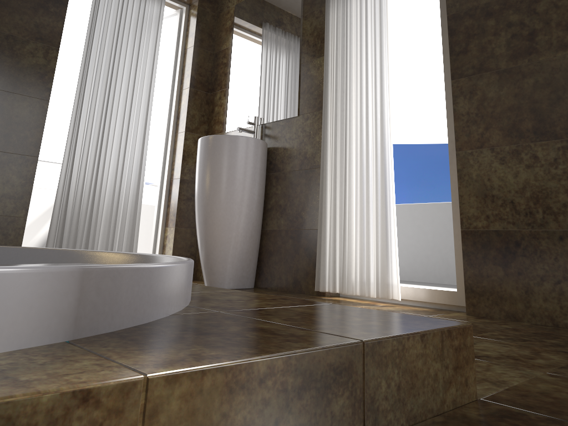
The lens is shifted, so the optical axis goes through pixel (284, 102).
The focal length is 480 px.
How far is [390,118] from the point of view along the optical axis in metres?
2.55

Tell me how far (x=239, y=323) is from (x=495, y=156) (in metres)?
1.70

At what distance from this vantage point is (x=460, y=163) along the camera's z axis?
224 cm

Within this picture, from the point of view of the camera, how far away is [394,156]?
1676 centimetres

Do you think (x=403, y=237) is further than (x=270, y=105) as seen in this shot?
Yes

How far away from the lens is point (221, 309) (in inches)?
36.6

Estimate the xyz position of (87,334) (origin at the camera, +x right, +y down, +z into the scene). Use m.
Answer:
(-0.25, 0.30, 0.61)

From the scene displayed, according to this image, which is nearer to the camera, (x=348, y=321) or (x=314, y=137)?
(x=348, y=321)

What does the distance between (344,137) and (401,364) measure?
2.04m

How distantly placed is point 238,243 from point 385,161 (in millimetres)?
1023

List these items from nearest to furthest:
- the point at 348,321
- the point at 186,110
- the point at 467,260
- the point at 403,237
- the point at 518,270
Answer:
the point at 348,321
the point at 518,270
the point at 467,260
the point at 186,110
the point at 403,237

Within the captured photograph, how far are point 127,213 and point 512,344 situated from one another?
8.20 ft

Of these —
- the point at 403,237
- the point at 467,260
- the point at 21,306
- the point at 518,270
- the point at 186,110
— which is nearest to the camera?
the point at 21,306

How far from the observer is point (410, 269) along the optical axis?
16.6 feet

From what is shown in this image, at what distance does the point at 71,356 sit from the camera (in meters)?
0.50

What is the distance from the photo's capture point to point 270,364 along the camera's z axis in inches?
21.6

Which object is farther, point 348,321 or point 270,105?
point 270,105

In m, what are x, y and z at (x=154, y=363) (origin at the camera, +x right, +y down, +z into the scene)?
(-0.13, 0.27, 0.49)

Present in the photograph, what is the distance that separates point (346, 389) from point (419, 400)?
0.18 meters

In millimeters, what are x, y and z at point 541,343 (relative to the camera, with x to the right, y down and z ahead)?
(774, 724, 1441)

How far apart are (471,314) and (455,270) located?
2.93 metres

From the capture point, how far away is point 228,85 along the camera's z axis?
375 cm

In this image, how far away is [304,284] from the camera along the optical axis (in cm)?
274
